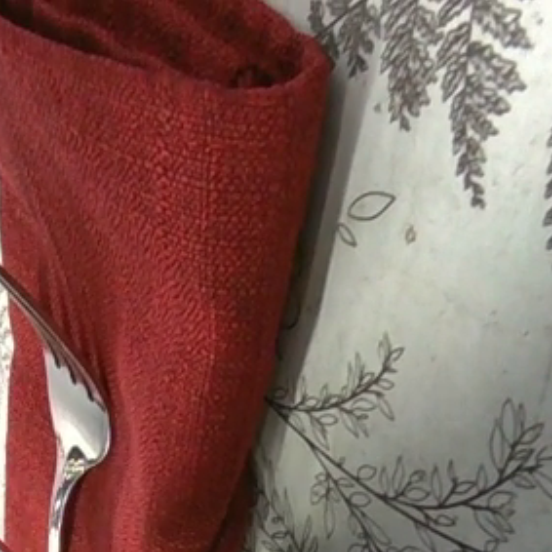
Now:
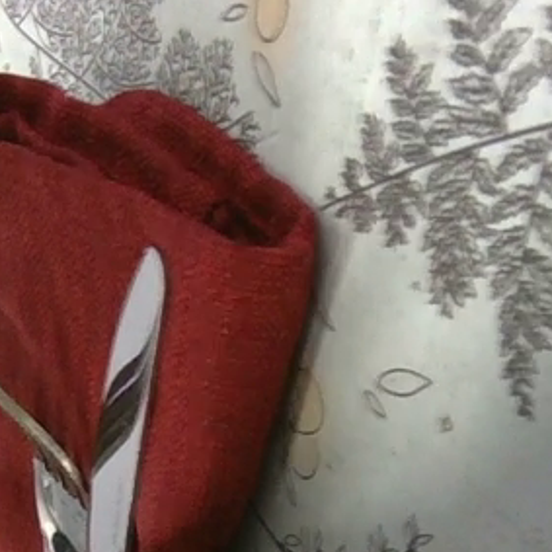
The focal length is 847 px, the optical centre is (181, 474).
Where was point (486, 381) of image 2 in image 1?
[443, 182]
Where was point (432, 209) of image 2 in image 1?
[387, 29]
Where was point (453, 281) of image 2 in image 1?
[409, 94]
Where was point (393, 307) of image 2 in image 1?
[358, 134]
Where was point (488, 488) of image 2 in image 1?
[449, 285]
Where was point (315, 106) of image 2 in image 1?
out of view
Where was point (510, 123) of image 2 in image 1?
out of view
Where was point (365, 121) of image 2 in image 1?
out of view
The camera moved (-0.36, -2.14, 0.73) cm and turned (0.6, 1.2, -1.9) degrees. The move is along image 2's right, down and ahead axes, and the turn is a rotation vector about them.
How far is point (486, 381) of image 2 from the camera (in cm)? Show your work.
Match in image 1: (443, 182)
Lens distortion: small
Without the rotation = (443, 182) rotated by (-0.6, -1.2, 1.9) degrees = (432, 202)
Disparity in y = 202 - 381 = -179 px
Pixels from centre = 202 - 474 = -272 px
Depth = (focal length * move down - pixels from centre * move ahead) / disparity = (847 * (-2.14) - (-272) * 0.73) / (-179) = (-1812.58 - (-198.56)) / (-179) = -1614.02 / (-179) = 9.0 cm
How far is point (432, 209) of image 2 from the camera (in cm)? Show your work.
Match in image 1: (387, 29)
Lens distortion: small
Without the rotation = (387, 29) rotated by (-0.6, -1.2, 1.9) degrees = (382, 49)
Disparity in y = 49 - 209 = -160 px
Pixels from centre = 49 - 474 = -425 px
Depth = (focal length * move down - pixels from centre * move ahead) / disparity = (847 * (-2.14) - (-425) * 0.73) / (-160) = (-1812.58 - (-310.25)) / (-160) = -1502.33 / (-160) = 9.4 cm
